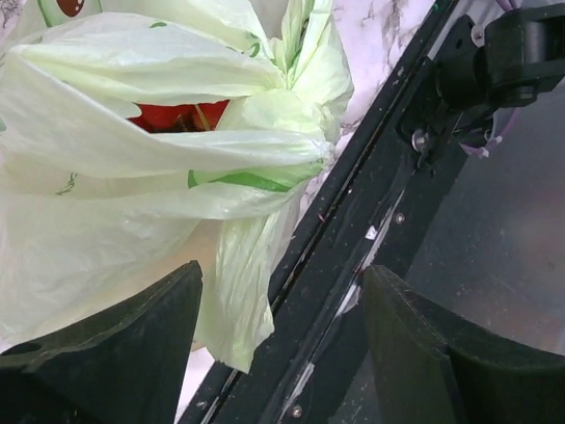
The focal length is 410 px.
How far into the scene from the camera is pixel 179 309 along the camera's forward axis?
0.12 meters

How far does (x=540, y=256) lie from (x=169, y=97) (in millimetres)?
646

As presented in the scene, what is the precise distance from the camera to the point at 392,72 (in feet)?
1.55

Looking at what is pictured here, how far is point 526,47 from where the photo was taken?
0.38 meters

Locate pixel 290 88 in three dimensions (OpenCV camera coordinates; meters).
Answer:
(0.003, -0.049, 0.164)

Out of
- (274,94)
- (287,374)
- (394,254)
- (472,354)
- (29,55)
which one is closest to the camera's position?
(472,354)

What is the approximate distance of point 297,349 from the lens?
412 mm

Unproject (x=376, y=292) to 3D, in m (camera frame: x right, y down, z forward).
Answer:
(0.031, 0.027, 0.132)

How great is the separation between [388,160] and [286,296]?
0.20 m

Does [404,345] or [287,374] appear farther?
[287,374]

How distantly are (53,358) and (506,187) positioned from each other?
0.62 meters

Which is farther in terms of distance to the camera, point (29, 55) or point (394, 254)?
point (394, 254)

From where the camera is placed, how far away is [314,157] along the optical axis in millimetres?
141

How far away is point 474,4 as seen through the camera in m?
0.54

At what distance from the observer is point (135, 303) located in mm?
103

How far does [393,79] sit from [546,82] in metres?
0.16

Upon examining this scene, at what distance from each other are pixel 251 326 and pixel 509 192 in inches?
21.32

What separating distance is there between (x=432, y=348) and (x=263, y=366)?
1.136 feet

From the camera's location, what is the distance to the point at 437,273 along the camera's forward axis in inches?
19.75

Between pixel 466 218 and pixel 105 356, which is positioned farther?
pixel 466 218

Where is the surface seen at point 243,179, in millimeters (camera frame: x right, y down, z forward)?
(-13, -11, 140)

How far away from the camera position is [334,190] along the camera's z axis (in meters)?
0.44

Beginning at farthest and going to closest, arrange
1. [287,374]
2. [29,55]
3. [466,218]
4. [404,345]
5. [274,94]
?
[466,218] → [287,374] → [274,94] → [29,55] → [404,345]
